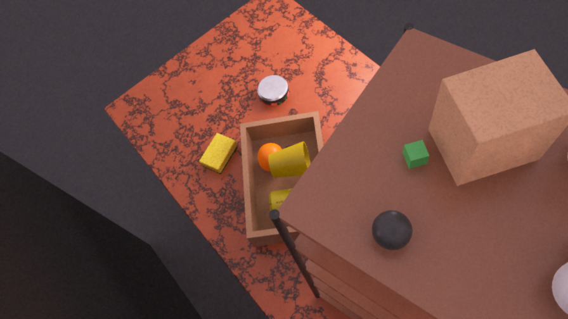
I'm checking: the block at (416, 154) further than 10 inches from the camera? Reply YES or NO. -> YES.
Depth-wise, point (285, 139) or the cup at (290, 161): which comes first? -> The cup at (290, 161).
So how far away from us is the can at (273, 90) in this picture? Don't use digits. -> Forty-eight inches.
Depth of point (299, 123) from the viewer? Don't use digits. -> Forty-five inches.
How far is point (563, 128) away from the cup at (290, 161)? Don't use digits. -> Twenty-six inches.
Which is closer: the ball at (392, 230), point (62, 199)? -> The ball at (392, 230).
